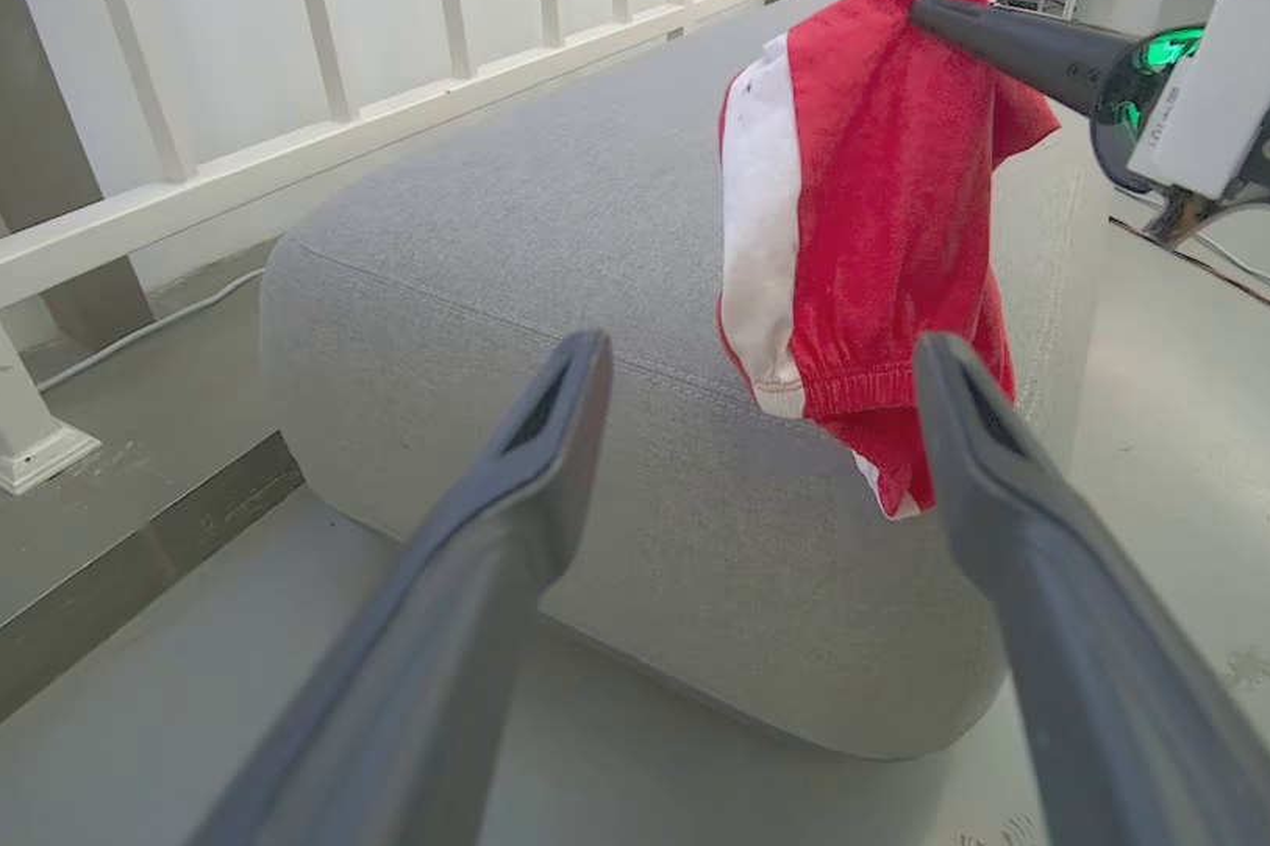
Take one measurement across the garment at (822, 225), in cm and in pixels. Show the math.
Real size ≈ 8.9 cm
Opposite edges: (724, 209), (988, 254)
Size in pixels = √((988 - 724)² + (254 - 209)²) = 268 px
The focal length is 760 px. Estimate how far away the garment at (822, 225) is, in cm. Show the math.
Depth = focal length × real size / size in pixels = 760 × 8.9 / 268 = 25.2 cm
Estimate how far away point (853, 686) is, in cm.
41.1
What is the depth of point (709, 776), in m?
0.534
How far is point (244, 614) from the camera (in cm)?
60.7
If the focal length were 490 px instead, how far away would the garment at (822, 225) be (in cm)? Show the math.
Depth = focal length × real size / size in pixels = 490 × 8.9 / 268 = 16.3 cm
